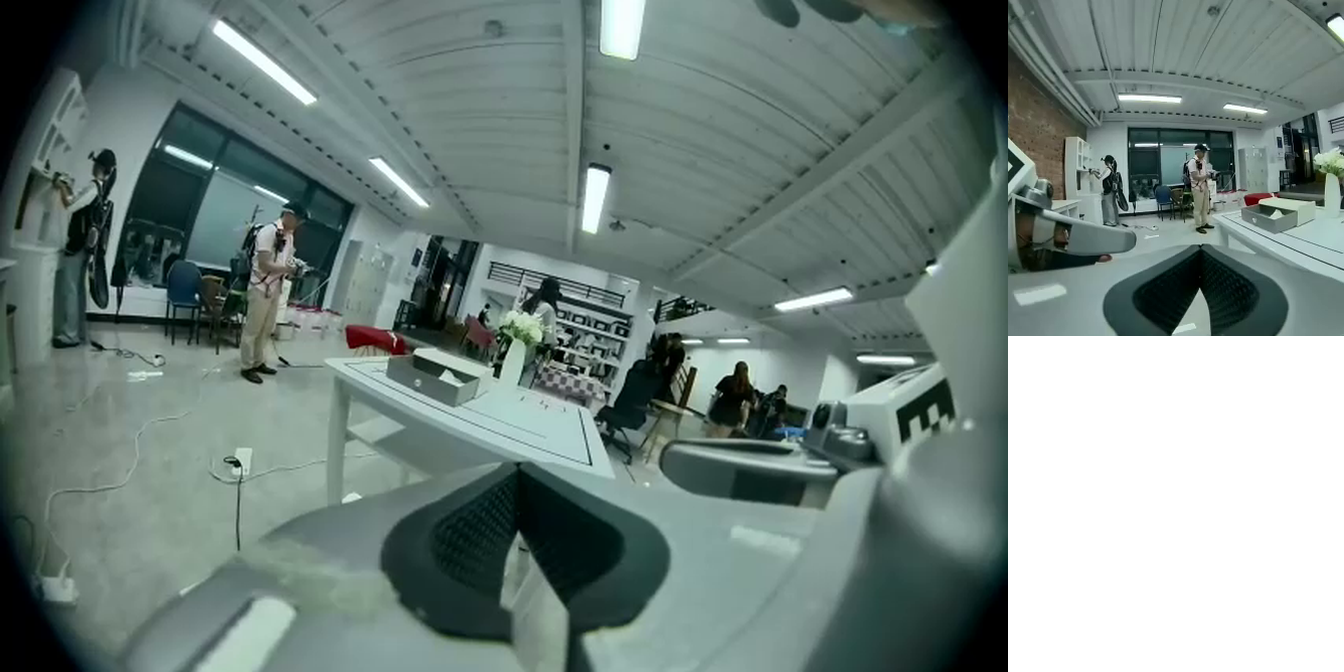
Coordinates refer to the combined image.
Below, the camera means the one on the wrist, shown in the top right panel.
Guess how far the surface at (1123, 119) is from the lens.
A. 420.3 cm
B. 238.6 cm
A
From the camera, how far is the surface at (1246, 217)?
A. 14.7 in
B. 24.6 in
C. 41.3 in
B
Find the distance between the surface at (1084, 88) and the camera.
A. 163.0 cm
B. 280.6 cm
B
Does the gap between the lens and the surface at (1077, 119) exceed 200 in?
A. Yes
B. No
B
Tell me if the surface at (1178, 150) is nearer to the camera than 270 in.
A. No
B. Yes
B
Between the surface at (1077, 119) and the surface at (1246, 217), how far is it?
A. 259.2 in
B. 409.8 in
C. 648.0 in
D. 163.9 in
D
